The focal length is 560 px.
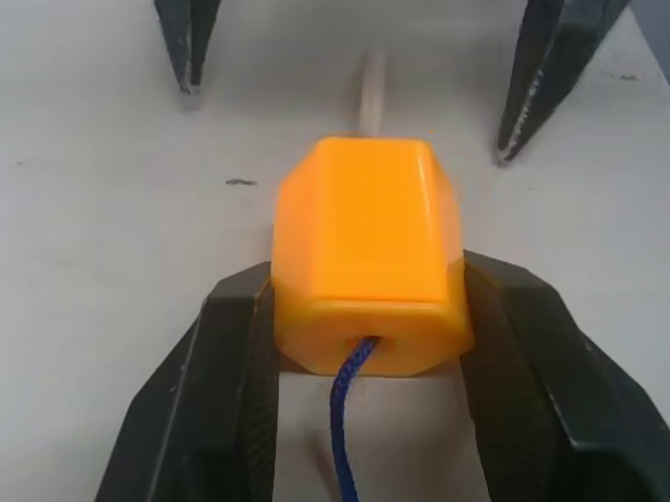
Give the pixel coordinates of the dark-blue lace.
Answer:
(342, 451)

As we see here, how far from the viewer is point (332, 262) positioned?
0.260 feet

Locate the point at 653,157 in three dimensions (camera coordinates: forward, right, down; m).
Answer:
(0.126, 0.072, -0.021)

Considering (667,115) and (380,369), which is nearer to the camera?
(380,369)

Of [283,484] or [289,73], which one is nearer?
[283,484]

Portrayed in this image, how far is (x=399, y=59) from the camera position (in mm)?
136

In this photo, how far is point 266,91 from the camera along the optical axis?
0.128 m

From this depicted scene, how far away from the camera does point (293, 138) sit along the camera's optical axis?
121 millimetres

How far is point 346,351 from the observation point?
86mm

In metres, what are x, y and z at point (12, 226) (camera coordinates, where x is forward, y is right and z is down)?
(0.108, -0.065, -0.005)

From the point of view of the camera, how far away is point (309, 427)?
92 mm

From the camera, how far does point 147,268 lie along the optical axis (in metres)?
0.105

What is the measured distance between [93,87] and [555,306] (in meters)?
0.110

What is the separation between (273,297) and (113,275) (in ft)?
0.123

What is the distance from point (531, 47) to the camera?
10.7 cm

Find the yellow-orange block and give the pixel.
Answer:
(366, 239)

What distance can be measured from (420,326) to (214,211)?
52 millimetres

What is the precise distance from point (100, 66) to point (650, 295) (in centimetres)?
13.0

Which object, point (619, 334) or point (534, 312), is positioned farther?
point (619, 334)
